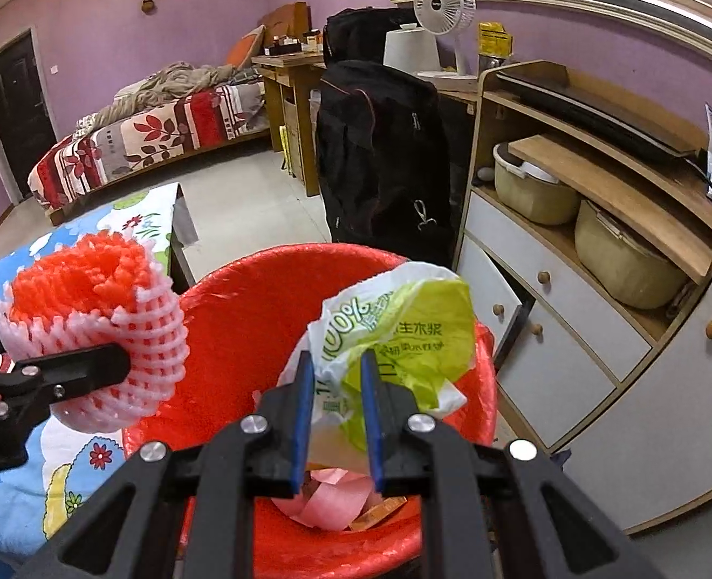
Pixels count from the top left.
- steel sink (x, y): no steel sink in this image
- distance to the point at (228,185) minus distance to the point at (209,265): 534 mm
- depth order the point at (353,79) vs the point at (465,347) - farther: the point at (353,79)
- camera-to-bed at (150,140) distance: 1745 mm
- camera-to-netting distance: 101 mm
